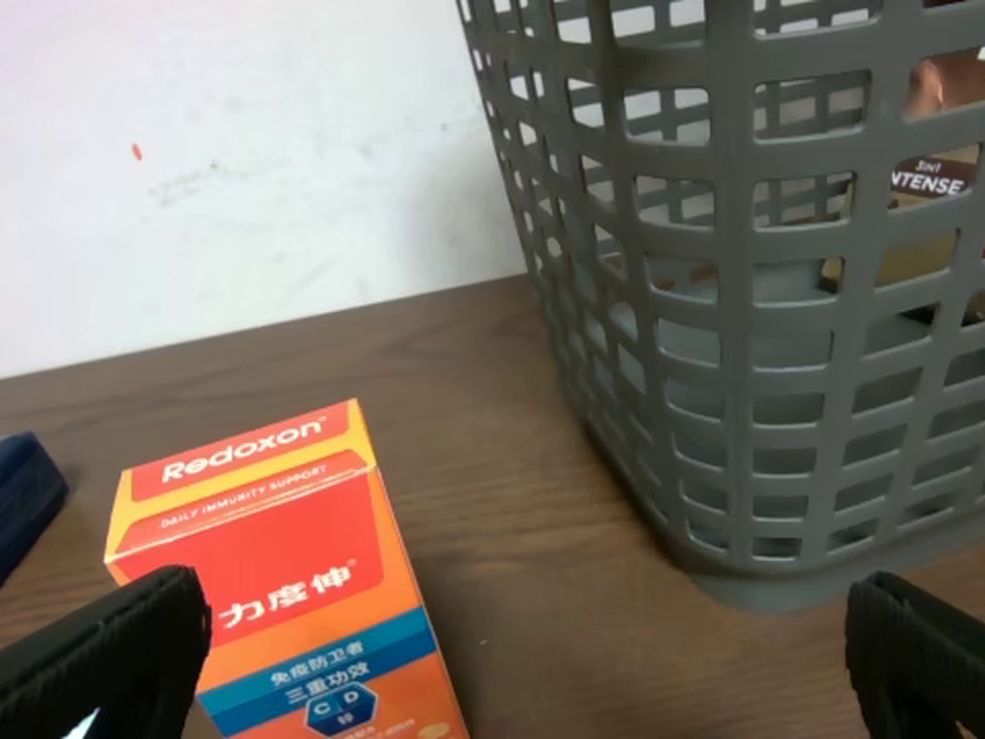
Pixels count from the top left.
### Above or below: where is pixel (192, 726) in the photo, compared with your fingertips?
below

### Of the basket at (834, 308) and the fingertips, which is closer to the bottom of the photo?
the fingertips

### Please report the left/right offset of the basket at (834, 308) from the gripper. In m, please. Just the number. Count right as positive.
0.083

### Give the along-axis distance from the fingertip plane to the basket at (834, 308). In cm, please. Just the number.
9.7

